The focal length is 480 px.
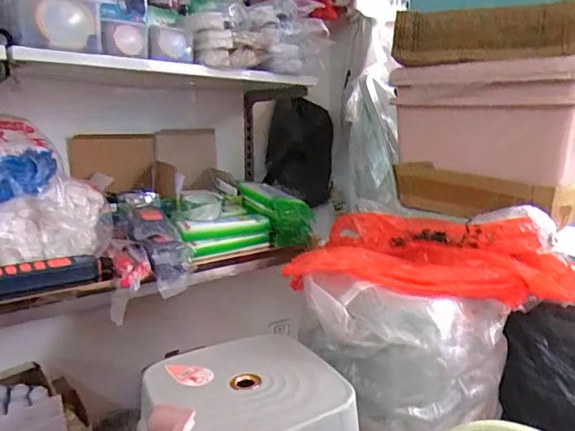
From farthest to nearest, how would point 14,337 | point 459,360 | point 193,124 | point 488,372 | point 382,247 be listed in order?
point 193,124
point 14,337
point 382,247
point 488,372
point 459,360

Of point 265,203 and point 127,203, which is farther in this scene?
point 265,203

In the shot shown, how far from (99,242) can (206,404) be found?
36.8 cm

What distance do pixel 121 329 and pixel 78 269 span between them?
0.334 m

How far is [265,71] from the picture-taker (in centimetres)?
94.2

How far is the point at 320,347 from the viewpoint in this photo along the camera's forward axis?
2.792ft

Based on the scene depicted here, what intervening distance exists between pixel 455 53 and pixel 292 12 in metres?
0.361

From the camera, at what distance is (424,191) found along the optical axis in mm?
1092

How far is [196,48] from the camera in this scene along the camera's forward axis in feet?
2.853

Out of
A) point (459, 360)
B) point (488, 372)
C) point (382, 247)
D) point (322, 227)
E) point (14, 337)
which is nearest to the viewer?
point (459, 360)

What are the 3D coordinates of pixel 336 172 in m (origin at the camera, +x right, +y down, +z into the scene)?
(0.143, -0.125, 1.389)

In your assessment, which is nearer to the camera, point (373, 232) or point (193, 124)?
point (373, 232)

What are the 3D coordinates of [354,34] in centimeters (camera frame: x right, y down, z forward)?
(19.1, -51.1, 134.3)

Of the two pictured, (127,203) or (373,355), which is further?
(127,203)

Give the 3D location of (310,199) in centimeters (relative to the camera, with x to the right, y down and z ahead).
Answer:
(7.0, -4.9, 143.7)

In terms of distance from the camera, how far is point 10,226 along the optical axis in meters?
0.808

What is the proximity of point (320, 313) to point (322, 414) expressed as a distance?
8.26 inches

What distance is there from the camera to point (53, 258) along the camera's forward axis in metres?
0.833

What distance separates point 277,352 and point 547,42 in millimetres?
788

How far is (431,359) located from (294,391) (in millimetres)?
213

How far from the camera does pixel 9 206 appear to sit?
79.2 cm

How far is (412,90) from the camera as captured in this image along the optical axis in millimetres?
1088

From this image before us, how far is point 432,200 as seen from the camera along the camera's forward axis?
3.508ft
